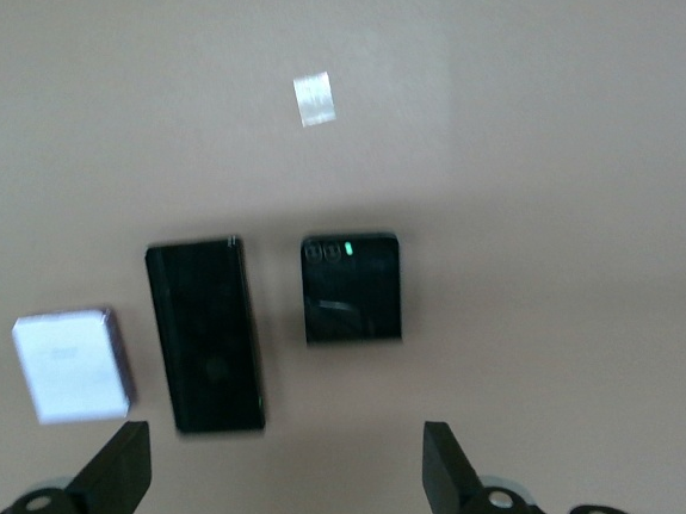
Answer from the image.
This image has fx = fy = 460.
- To grab the long slim black slab phone at column 199, row 289 from the side while staying clear of the small squarish black phone at column 351, row 271, approach from its left or right side, camera's view?
1. right 2. left
- 2
- Seen from the reverse side of a transparent slide of this photo, which side of the long slim black slab phone at column 199, row 289 is the small squarish black phone at column 351, row 271 on: right or left?
1. left 2. right
- 1
